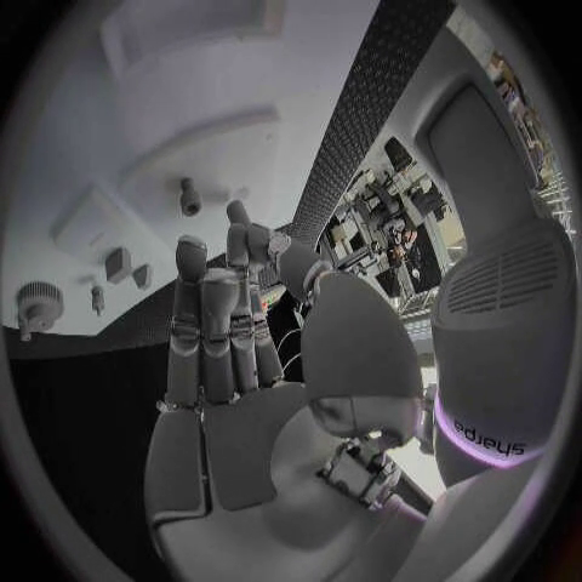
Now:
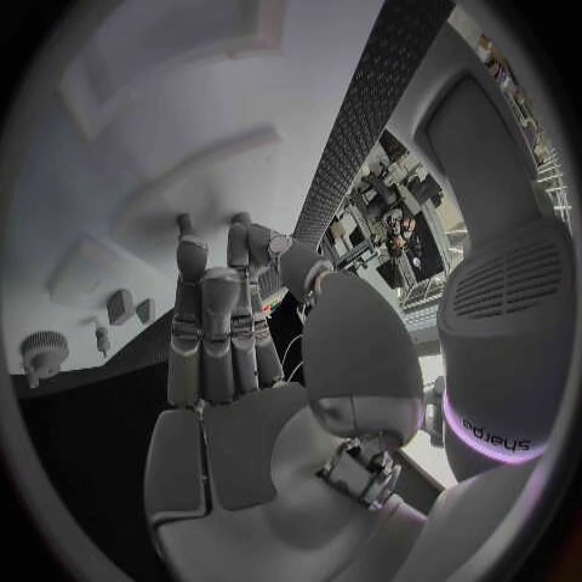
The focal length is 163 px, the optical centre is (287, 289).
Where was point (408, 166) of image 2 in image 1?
[412, 177]
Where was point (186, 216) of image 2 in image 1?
[189, 180]
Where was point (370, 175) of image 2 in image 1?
[374, 182]
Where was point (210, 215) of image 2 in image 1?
[213, 185]
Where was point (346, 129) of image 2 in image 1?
[345, 121]
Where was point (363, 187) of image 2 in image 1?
[366, 194]
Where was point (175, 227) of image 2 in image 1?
[178, 190]
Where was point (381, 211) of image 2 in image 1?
[383, 219]
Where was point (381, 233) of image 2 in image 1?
[382, 241]
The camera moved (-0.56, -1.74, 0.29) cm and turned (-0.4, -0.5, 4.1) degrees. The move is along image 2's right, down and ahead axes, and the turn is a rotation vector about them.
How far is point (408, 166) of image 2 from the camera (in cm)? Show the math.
Same point in image 1: (412, 177)
Lens distortion: too large to triangulate
Estimated depth ≈ 149.0 cm
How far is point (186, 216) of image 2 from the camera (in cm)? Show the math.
Same point in image 1: (189, 180)
Lens distortion: too large to triangulate
Estimated depth ≈ 8.6 cm
